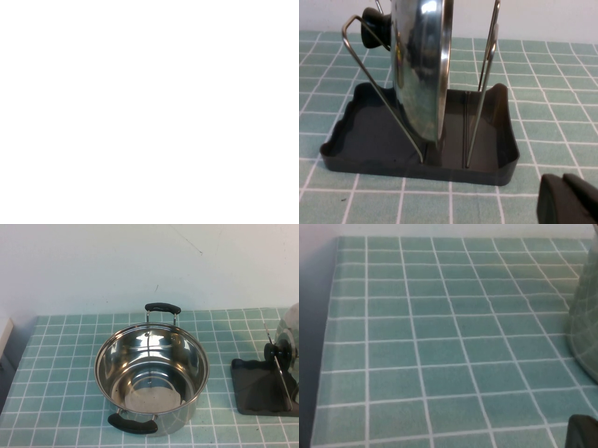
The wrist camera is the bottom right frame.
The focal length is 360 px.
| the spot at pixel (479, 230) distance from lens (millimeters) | 609 |
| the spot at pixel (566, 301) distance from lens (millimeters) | 479 |
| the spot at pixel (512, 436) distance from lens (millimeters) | 304 |
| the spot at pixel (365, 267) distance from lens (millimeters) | 512 |
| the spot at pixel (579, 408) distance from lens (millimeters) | 334 |
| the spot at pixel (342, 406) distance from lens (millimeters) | 317 |
